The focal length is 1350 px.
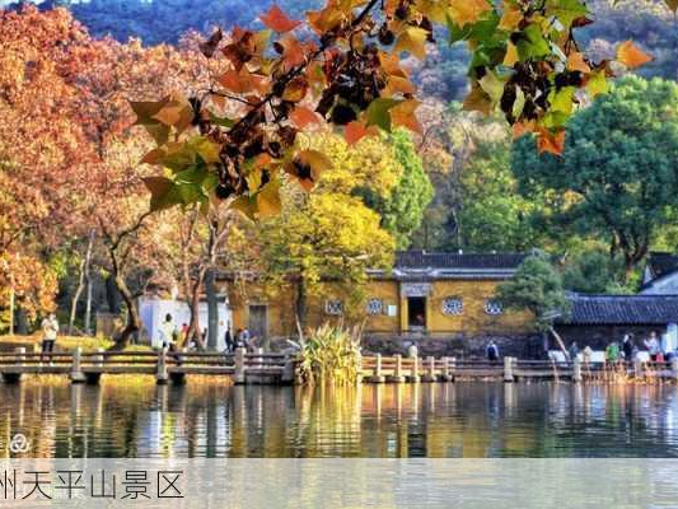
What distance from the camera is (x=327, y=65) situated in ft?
12.3

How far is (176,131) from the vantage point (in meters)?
3.60

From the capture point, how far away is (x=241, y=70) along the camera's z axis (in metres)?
3.61

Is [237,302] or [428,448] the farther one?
[237,302]

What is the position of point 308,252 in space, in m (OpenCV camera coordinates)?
(-1.06, -0.07, 46.97)

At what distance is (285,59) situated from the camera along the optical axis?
3.67 m

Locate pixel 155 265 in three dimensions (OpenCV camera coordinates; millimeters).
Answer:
(-5623, 332, 41331)

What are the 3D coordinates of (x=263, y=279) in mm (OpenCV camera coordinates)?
(-2696, 891, 48369)

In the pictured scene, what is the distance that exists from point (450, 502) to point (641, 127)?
45149mm

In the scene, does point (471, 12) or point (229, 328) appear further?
point (229, 328)

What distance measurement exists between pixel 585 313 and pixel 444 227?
1615cm

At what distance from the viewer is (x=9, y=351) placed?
38.3 m

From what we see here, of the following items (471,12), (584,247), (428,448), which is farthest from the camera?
(584,247)

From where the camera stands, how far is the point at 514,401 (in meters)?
29.5

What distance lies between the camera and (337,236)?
46.8 m

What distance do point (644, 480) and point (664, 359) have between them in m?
33.0

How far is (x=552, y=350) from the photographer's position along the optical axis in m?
49.8

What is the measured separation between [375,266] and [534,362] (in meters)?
9.07

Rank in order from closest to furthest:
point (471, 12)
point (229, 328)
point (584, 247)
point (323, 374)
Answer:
1. point (471, 12)
2. point (323, 374)
3. point (229, 328)
4. point (584, 247)

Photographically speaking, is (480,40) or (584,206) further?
(584,206)

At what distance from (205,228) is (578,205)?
18875 mm

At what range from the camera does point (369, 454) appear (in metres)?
16.3

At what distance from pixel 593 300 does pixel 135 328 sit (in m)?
18.6
